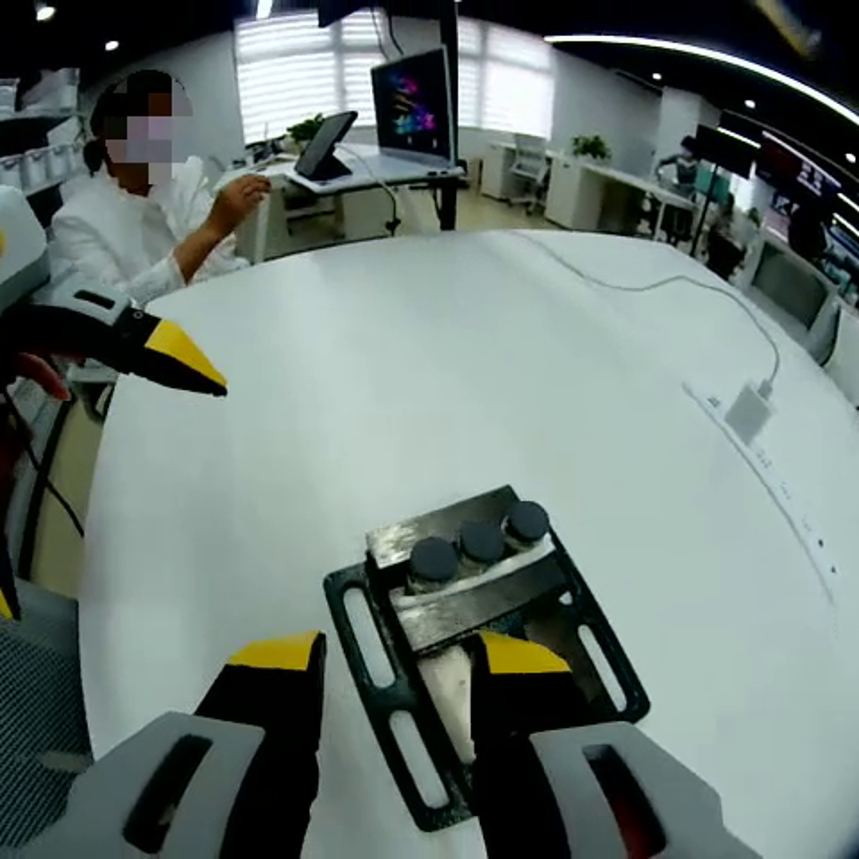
- Can I get the width of the dark rubber stopper located at (433, 562)? No need to be exact.
- about 0.02 m
